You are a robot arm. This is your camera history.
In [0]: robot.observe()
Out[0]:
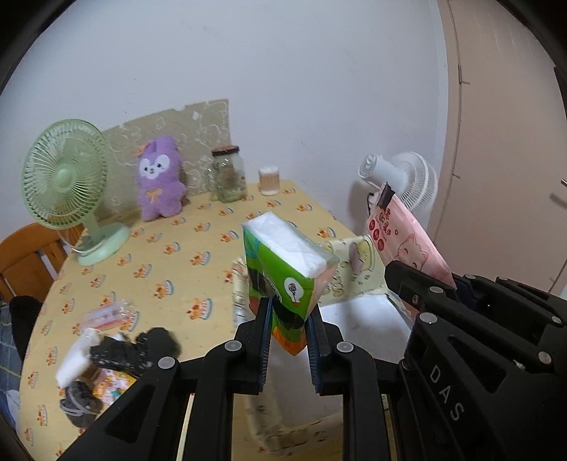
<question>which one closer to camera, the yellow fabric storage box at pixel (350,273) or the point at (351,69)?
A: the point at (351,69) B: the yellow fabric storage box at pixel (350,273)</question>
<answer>B</answer>
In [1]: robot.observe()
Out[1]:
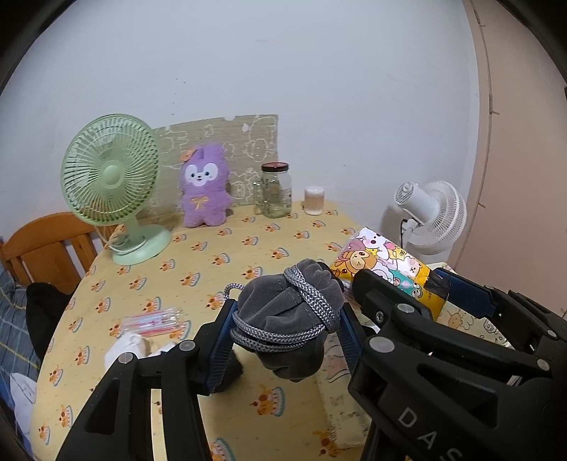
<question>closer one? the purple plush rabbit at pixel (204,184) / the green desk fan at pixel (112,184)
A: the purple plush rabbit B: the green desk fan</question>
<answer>B</answer>
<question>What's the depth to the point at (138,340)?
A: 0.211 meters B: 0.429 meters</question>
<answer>A</answer>
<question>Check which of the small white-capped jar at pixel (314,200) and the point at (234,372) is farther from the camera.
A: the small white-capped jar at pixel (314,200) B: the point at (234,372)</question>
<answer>A</answer>
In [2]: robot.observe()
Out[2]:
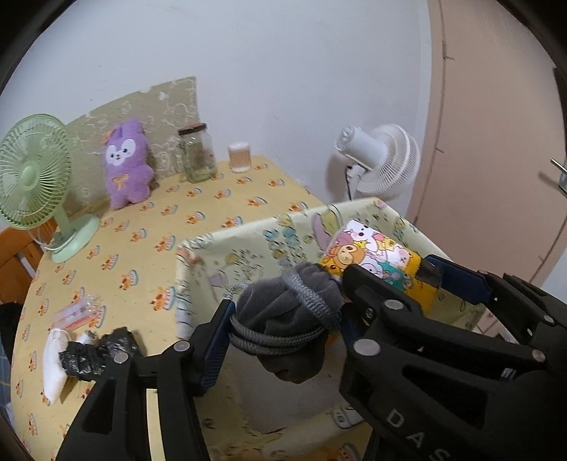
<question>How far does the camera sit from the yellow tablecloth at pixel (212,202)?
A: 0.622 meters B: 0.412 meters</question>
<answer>B</answer>
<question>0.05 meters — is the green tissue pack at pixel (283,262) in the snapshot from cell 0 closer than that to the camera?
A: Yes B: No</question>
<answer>B</answer>
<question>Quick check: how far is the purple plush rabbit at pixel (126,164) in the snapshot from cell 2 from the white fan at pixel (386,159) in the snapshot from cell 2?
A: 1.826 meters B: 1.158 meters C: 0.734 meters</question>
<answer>C</answer>
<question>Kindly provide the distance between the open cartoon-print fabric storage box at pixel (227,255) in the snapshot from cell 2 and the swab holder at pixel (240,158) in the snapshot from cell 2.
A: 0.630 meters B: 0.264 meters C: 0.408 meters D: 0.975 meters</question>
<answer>C</answer>
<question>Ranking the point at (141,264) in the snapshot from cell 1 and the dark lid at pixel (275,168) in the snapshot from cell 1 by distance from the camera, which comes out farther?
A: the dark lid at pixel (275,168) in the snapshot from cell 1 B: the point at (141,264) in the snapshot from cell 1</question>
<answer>A</answer>
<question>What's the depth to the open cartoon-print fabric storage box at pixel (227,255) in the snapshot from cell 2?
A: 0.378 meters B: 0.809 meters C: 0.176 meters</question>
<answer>C</answer>
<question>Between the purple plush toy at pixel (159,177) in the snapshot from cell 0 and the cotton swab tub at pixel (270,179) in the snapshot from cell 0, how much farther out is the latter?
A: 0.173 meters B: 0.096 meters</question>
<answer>B</answer>
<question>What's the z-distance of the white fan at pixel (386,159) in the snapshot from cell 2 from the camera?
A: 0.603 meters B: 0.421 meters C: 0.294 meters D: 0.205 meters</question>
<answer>A</answer>
